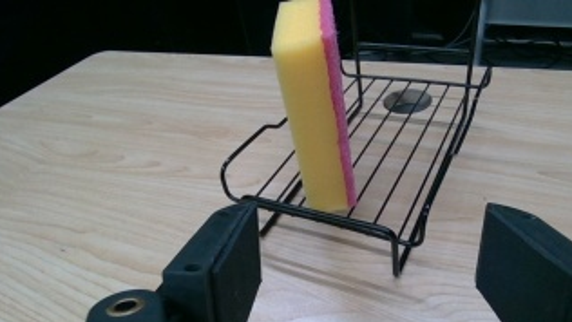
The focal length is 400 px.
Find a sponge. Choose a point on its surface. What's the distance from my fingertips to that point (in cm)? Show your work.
Where the fingertips would meet: at (369, 239), depth ≈ 11.2 cm
Sponge: at (305, 46), depth ≈ 18.2 cm
Forward = object depth − fingertip depth = 18.2 − 11.2 = 7.0 cm
Right of the fingertips ≈ -2.4 cm
Down from the fingertips ≈ -8.6 cm
Straight-line distance = √(forward² + right² + down²) = √(7.0² + (-2.4)² + (-8.6)²) = 11.3 cm
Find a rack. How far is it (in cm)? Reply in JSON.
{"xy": [409, 113], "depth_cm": 38.3}
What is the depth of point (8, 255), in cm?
32.2
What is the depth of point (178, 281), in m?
0.068
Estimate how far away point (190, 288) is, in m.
0.068
